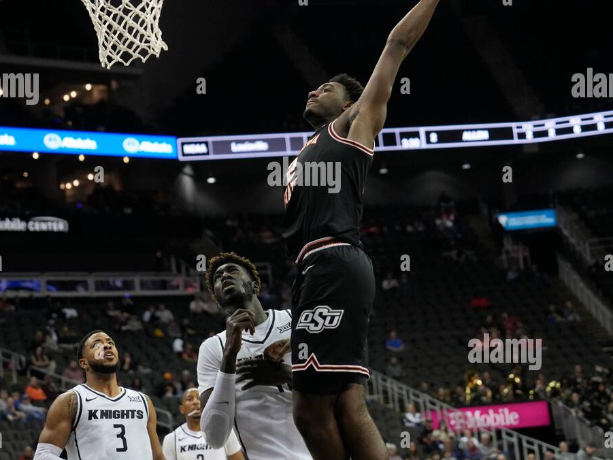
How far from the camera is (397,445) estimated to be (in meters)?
16.2

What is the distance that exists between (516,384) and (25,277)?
33.7 ft

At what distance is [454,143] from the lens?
26232 millimetres

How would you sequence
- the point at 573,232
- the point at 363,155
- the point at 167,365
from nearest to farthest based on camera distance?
the point at 363,155
the point at 167,365
the point at 573,232

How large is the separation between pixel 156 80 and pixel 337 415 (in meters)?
24.2

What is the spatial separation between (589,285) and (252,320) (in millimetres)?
20837

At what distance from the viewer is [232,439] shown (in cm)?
595

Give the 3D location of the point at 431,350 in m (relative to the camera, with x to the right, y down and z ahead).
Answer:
(2.48, 2.40, 20.71)

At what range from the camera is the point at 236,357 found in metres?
4.46

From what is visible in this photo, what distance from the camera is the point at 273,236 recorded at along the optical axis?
84.7 feet

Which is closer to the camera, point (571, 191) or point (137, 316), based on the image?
point (137, 316)

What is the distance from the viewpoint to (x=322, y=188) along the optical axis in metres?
4.08

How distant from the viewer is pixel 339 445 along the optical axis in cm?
384

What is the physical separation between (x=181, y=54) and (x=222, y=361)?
77.1 ft

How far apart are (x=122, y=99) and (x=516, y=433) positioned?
15.2 m

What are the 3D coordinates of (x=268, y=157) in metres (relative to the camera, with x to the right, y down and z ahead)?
(-0.97, -1.84, 26.24)

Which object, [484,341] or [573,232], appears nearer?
[484,341]

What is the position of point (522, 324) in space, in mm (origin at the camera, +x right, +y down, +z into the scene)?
(4534, 1980, 21842)

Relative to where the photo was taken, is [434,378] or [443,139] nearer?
[434,378]

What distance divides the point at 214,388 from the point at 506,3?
24.0 meters

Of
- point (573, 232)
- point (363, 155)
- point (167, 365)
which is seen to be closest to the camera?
point (363, 155)

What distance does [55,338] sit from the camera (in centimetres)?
1876

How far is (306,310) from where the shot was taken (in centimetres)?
390
